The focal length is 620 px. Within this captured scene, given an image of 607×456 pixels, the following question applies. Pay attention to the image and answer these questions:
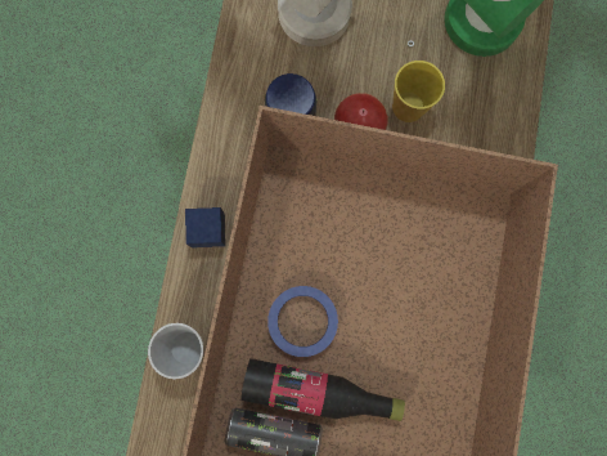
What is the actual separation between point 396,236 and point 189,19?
3.642ft

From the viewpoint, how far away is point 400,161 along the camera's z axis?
0.921 m

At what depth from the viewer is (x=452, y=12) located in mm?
978

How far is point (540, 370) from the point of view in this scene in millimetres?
1622

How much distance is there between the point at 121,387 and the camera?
1610mm

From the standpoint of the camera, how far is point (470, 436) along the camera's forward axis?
2.997 feet

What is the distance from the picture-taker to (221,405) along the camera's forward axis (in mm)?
918

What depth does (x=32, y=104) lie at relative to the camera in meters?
1.721

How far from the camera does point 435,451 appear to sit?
910mm

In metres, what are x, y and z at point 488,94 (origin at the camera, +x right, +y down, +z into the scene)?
(0.300, -0.216, 0.995)

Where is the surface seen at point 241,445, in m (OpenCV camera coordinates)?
(-0.087, 0.304, 0.866)

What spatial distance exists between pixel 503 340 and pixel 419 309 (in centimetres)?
13.3

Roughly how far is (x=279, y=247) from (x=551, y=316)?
3.298 ft

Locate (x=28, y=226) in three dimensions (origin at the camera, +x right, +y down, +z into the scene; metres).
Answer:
(-0.738, -0.005, 1.671)

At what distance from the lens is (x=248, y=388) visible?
0.865 m
